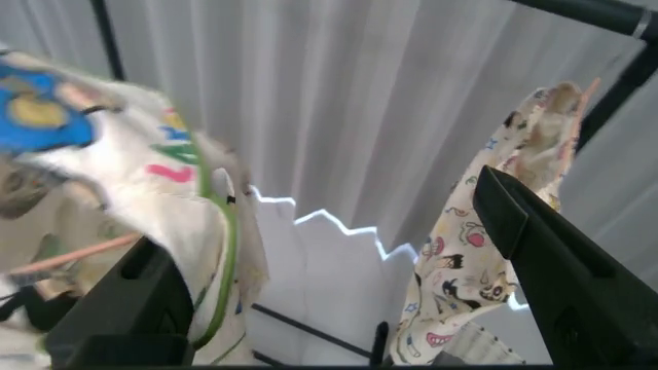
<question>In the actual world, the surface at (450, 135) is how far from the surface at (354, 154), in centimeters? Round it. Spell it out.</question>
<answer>Thirty-five centimetres</answer>
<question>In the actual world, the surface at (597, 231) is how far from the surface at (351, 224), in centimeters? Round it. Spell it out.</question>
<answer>Ninety-two centimetres</answer>
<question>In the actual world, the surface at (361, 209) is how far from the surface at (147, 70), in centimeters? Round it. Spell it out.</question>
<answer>One hundred three centimetres</answer>
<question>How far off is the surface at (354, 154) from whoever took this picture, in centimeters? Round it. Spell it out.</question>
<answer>One hundred twenty-seven centimetres</answer>
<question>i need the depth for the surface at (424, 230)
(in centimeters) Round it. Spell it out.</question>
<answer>One hundred thirty-eight centimetres</answer>
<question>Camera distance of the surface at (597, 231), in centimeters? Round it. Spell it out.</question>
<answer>One hundred seventeen centimetres</answer>
